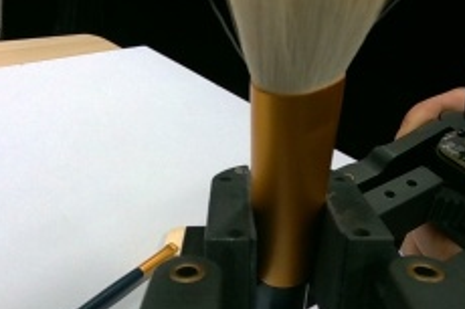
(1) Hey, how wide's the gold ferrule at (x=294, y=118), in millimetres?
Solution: 15mm
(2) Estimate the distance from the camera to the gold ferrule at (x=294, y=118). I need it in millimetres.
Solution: 77mm
